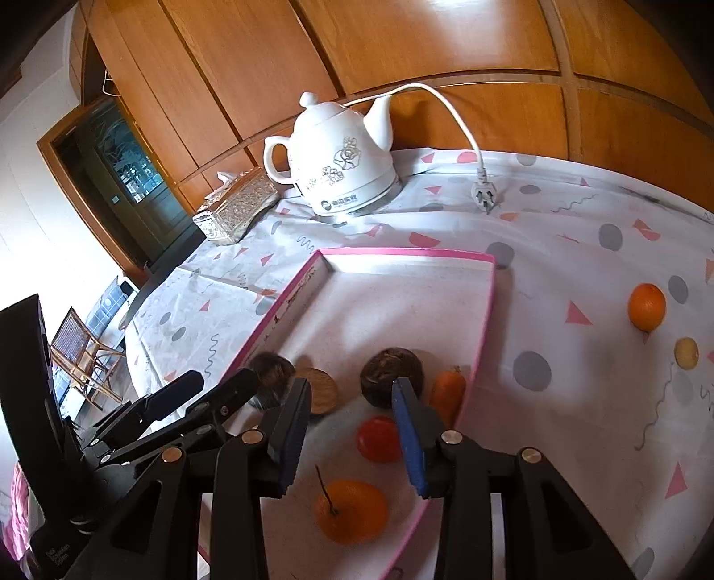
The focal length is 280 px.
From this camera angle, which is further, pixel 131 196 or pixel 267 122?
pixel 131 196

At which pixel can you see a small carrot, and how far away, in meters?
(446,394), 0.153 meters

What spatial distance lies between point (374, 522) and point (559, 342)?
172mm

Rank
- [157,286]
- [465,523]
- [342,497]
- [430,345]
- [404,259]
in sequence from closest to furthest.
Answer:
[465,523], [342,497], [430,345], [404,259], [157,286]

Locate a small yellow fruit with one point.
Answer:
(686, 353)

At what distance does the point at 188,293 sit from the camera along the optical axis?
46.6 centimetres

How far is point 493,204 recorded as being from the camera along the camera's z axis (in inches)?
11.21

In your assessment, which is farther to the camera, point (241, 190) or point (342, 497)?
point (241, 190)

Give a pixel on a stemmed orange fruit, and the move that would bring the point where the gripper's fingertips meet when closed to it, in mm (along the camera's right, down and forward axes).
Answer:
(351,510), offset (0, 66, -16)

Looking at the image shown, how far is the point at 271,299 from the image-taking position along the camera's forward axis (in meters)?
0.326

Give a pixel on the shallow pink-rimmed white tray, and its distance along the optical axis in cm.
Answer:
(404, 253), 24.4 cm

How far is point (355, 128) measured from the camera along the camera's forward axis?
310 mm

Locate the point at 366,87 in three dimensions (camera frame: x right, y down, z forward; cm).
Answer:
(2.8, -38.7, 35.9)

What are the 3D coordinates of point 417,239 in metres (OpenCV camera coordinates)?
(0.074, -0.079, 0.290)

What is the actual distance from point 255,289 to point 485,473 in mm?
353

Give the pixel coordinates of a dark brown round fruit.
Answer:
(391, 377)

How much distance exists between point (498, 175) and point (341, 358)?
13.42 inches

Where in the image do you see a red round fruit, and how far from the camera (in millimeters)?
(379,438), 146 millimeters

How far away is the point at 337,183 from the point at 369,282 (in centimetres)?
16.6

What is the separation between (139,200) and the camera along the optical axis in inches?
119.29

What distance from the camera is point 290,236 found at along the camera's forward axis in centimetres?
40.4

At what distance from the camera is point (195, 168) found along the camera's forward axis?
34.80 inches

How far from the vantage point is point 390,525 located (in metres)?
0.125
